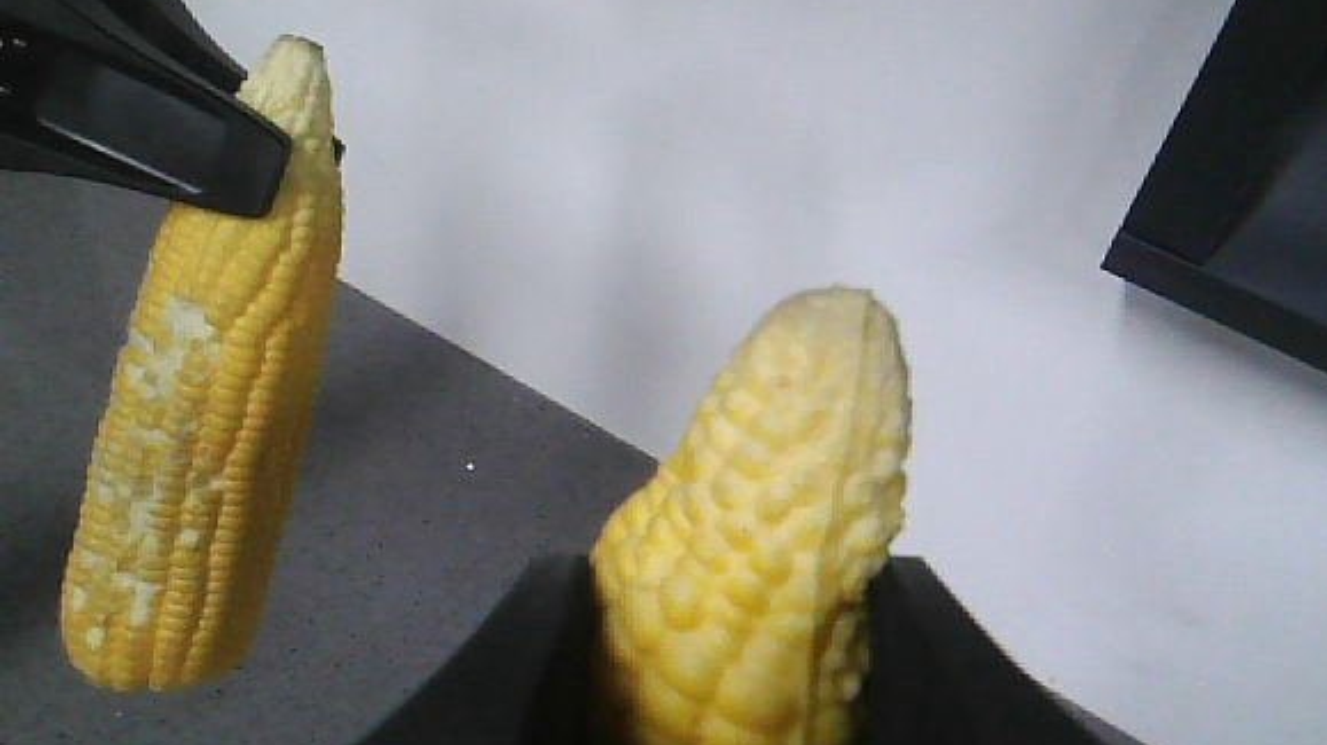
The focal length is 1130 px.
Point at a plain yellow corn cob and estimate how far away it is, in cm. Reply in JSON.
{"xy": [200, 436], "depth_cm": 29.1}
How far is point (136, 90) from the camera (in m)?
0.282
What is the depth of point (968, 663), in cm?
9.3
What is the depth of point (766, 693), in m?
0.089
